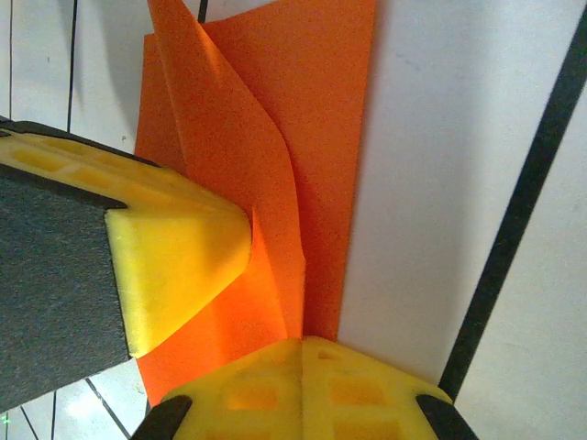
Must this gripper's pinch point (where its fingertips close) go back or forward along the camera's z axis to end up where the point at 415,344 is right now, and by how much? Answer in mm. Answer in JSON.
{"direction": "back", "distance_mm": 17}

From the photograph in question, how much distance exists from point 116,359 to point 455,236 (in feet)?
0.250

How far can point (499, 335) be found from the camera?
6.6cm

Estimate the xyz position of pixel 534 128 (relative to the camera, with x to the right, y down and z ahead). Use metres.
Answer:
(0.041, -0.016, 0.060)

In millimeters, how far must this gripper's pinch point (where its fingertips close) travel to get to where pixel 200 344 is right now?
43

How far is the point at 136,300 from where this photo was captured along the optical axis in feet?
0.249

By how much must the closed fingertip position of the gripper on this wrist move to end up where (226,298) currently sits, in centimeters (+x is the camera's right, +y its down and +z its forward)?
(-2.2, -1.2, 1.7)

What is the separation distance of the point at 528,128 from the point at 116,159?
0.325 ft

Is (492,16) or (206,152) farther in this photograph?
(206,152)

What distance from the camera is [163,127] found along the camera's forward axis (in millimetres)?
128

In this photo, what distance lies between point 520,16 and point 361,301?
2.45 inches

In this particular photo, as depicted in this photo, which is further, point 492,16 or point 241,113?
point 241,113

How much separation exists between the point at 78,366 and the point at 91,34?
148 mm

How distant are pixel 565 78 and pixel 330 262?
0.184 feet

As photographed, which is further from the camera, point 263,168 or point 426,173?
point 263,168

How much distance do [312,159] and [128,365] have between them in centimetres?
13.2

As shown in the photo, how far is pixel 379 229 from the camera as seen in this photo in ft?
0.262

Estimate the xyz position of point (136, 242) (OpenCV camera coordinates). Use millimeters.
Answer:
(-31, 4, 72)

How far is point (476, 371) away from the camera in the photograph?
69 mm

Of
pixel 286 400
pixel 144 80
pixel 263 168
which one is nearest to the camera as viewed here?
pixel 286 400

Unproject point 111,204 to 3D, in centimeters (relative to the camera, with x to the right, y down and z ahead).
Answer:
(-3.6, -0.4, 7.0)

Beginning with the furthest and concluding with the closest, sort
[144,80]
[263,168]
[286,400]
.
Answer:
[144,80], [263,168], [286,400]

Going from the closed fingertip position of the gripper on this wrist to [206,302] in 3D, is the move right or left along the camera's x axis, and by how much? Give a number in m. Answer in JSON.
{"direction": "left", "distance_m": 0.024}

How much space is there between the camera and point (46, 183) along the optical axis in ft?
0.222

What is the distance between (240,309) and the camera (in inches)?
4.20

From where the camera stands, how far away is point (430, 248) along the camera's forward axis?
2.87 inches

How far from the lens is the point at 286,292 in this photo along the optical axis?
0.312ft
